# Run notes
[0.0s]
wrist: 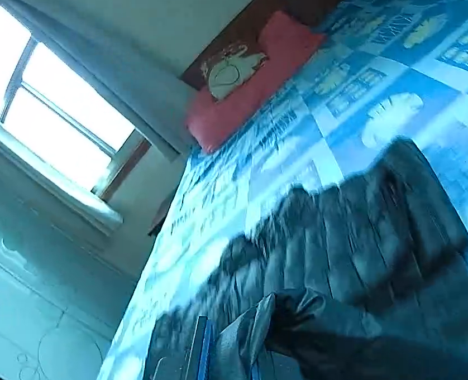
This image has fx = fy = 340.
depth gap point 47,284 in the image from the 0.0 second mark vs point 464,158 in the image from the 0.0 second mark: 6.3 feet
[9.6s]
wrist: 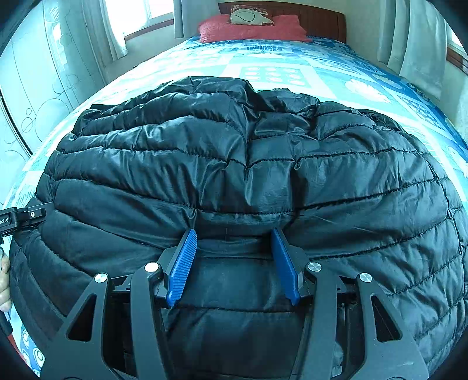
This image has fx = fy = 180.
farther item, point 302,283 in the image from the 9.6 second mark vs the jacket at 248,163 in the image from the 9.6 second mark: the jacket at 248,163 in the image from the 9.6 second mark
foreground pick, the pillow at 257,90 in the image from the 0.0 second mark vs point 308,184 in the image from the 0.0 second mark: point 308,184 in the image from the 0.0 second mark
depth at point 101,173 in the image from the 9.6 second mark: 0.4 feet
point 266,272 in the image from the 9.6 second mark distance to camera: 0.3 feet
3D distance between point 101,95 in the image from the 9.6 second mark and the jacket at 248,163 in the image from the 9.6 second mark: 2.2 feet
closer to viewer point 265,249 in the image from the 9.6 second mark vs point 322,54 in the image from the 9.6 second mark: point 265,249 in the image from the 9.6 second mark
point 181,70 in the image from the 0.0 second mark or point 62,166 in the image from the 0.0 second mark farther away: point 62,166 in the image from the 0.0 second mark
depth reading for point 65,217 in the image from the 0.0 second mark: 8.3 feet
